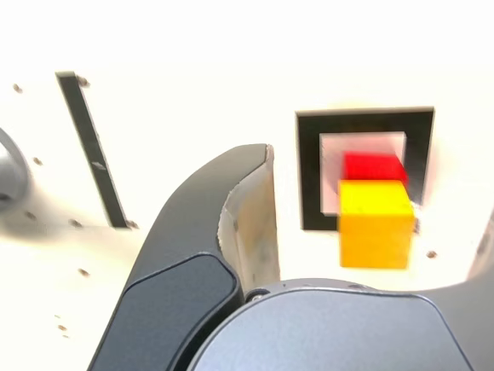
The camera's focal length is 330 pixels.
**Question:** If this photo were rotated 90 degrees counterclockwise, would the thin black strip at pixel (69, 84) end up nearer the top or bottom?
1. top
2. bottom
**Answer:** 2. bottom

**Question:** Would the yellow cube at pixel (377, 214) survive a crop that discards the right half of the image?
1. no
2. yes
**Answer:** 1. no

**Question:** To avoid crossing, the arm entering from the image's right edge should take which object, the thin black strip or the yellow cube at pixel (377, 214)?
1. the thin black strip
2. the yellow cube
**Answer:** 2. the yellow cube

